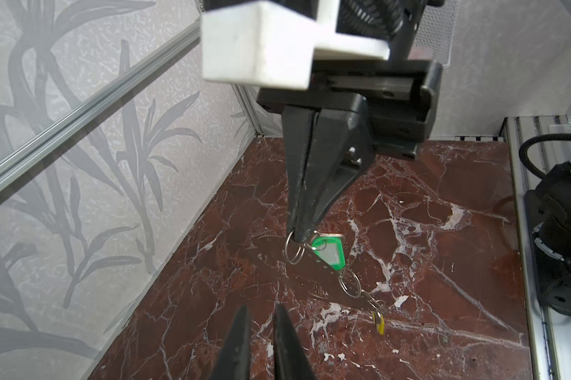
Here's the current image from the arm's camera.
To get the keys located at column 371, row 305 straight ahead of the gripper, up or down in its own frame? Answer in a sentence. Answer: In the gripper frame, the vertical direction toward the keys located at column 371, row 305 is down.
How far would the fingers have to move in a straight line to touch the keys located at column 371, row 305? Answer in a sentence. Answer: From the fingertips, the distance to the keys located at column 371, row 305 comes to 15.8 inches.
